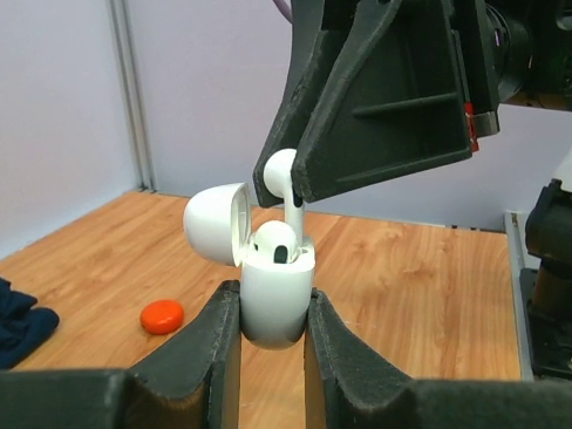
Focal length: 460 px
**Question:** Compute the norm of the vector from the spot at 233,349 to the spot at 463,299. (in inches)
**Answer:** 19.6

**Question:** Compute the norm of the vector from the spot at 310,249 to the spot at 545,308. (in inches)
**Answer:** 17.9

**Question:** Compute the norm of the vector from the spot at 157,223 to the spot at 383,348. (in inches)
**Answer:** 18.6

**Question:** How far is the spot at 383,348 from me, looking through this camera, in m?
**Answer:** 0.471

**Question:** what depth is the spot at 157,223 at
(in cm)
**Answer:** 79.1

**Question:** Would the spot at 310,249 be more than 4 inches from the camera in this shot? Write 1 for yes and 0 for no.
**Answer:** 1

